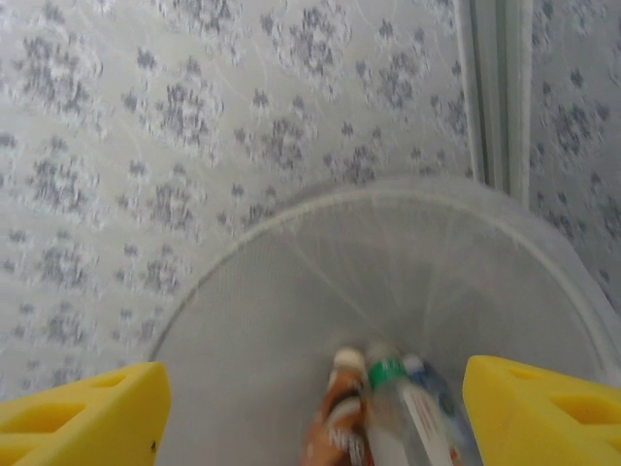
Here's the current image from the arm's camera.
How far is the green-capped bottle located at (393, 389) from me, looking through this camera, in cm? 34.7 cm
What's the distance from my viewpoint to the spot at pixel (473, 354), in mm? 326 mm
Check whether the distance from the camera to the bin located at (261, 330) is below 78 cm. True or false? true
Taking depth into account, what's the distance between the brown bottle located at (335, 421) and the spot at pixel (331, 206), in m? 0.190 m
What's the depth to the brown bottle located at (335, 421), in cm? 33.0 cm
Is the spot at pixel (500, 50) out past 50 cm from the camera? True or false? false
